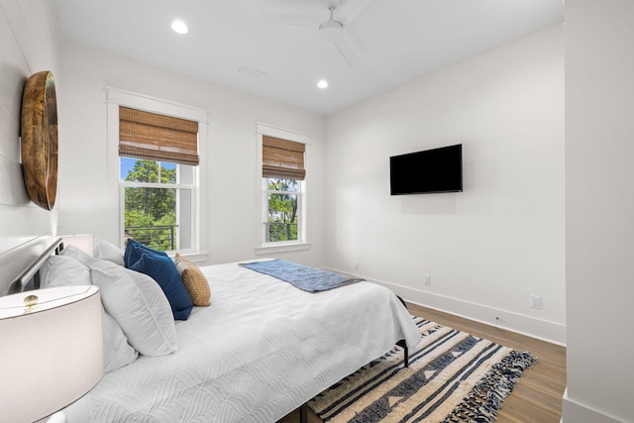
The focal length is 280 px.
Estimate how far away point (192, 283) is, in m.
1.741
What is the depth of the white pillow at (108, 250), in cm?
201.6
